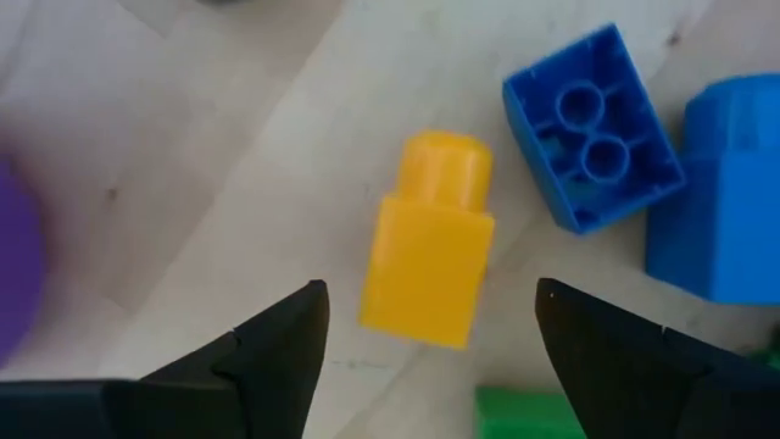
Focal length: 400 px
Is the green brick at (518,415) to the right of the blue brick at (713,226) or to the left of it, in the image? Format: JSON
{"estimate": "left"}
Which vertical direction in the image is the green brick at (518,415) from the blue brick at (713,226)? Answer up or down. Format: JSON
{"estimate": "down"}
